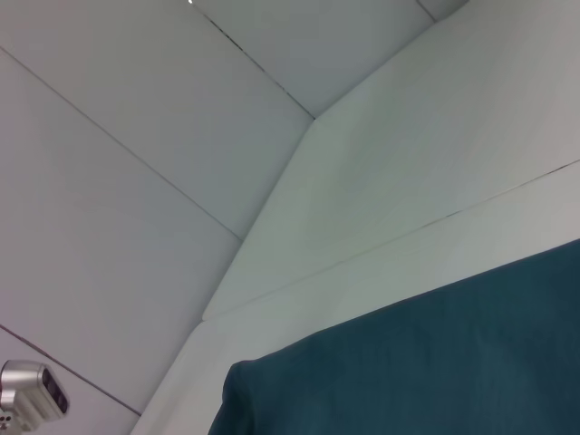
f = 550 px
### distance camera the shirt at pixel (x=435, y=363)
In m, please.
0.417 meters

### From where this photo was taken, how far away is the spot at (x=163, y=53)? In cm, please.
120.1 centimeters

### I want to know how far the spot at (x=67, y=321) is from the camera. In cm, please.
95.4 centimeters

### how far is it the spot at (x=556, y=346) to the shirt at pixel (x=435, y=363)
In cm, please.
10.1 centimeters

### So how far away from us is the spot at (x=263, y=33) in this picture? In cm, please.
124.5 centimeters

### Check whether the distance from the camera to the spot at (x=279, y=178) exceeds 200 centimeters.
No

